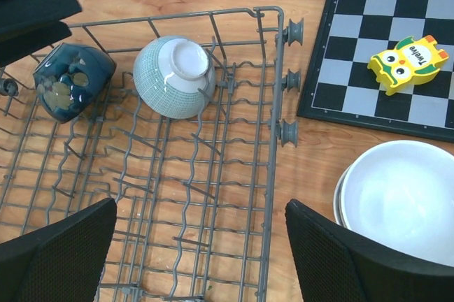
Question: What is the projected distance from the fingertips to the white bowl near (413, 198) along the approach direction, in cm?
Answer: Around 8.5 cm

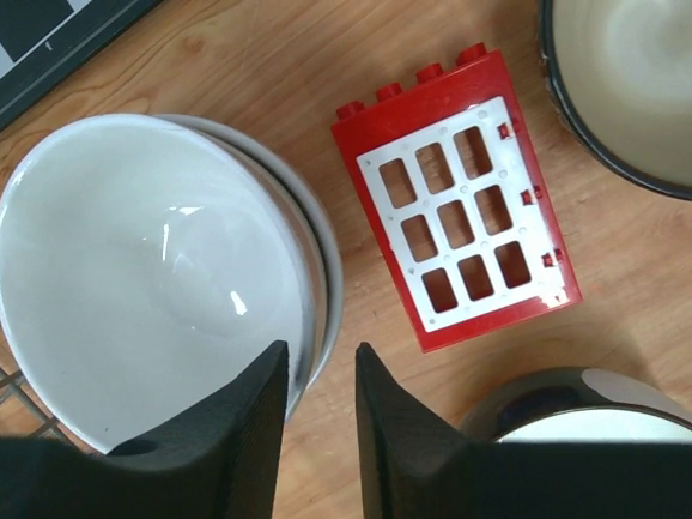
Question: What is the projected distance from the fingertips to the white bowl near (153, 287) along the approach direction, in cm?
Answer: Around 5.1 cm

